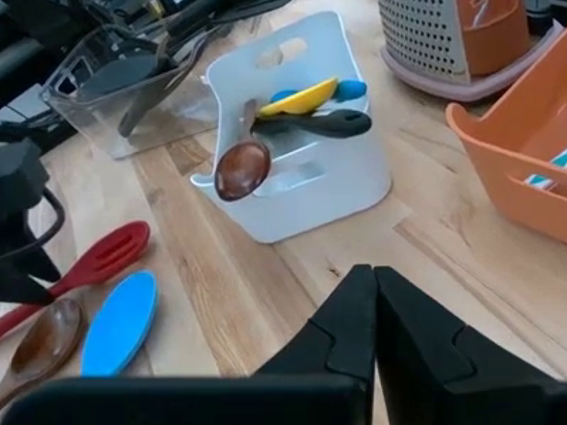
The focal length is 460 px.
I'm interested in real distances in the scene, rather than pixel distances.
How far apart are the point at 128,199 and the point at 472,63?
377 millimetres

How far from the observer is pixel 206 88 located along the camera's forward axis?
525mm

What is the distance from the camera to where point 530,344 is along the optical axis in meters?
0.236

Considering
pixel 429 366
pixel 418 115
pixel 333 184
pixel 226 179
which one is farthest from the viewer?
pixel 418 115

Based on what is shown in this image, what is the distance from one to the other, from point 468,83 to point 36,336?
1.337 feet

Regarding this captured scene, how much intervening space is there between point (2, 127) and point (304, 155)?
0.567m

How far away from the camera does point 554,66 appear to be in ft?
1.008

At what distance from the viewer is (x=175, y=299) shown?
1.263 feet

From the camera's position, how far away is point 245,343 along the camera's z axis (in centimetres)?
32.5

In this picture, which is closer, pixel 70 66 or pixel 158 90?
pixel 158 90

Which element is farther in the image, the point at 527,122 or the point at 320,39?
the point at 320,39

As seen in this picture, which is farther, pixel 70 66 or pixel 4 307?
pixel 70 66

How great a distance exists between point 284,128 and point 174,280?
0.166m

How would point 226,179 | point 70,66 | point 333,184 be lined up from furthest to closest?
point 70,66 → point 333,184 → point 226,179

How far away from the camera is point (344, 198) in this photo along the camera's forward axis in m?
0.342

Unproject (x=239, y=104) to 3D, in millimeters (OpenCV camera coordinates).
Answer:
(-43, -109, 473)

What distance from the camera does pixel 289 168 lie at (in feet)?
1.027

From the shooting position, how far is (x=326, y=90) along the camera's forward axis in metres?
0.314

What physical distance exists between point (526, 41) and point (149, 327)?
37.0cm

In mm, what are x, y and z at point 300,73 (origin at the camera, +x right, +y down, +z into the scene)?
(18, -142, 469)

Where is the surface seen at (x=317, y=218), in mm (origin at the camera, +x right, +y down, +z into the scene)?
(27, 4, 356)

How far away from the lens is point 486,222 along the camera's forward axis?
29.8 cm

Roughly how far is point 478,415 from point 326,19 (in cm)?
43.3
